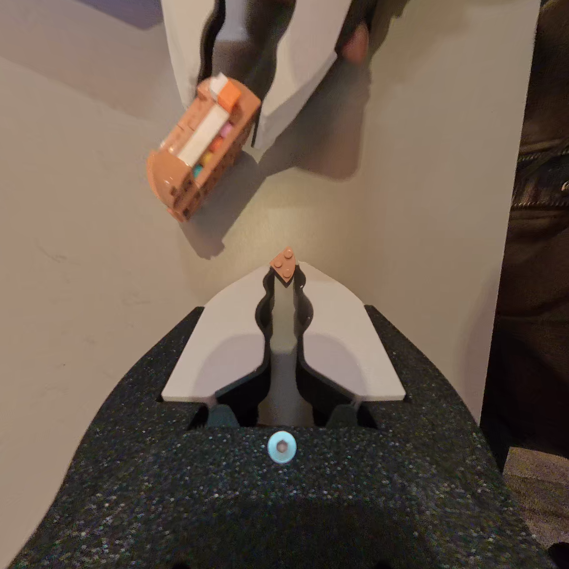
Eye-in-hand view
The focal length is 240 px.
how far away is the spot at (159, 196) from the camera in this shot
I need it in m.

About 0.101 m from the camera.

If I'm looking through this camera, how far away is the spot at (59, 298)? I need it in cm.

14.0 cm.

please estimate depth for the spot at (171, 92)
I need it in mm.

155 mm from the camera.

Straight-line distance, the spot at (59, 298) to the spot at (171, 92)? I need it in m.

I get 0.146 m.

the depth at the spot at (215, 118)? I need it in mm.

That's 102 mm.

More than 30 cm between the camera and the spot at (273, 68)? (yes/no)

No

